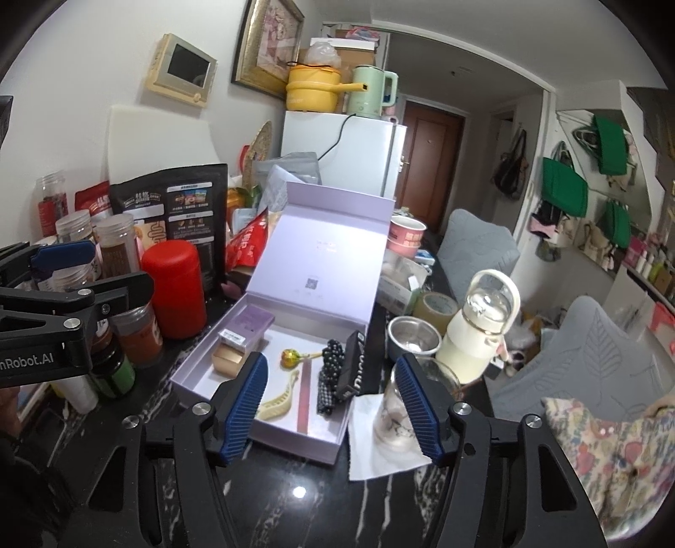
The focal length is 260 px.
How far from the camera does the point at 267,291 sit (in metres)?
0.443

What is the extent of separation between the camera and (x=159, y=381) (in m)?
0.312

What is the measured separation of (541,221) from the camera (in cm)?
133.5

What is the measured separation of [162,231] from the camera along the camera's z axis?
0.390 m

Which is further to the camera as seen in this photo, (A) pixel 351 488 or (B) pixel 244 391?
(A) pixel 351 488

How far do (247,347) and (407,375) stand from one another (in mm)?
286

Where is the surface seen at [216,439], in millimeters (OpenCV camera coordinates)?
(-38, 51, 70)

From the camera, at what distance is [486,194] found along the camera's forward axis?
2.430 meters

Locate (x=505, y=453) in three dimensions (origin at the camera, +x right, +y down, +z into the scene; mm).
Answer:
(63, 61, 64)

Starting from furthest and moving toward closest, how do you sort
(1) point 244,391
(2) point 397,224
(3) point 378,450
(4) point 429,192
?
(4) point 429,192 → (2) point 397,224 → (3) point 378,450 → (1) point 244,391

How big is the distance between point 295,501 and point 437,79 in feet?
10.635

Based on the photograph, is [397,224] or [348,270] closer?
[348,270]

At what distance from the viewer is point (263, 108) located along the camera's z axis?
2.814 ft

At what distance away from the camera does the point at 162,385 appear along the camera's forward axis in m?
0.306

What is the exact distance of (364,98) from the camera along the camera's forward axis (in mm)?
843

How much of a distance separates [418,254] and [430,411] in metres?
0.789

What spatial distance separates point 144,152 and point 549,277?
8.167 feet
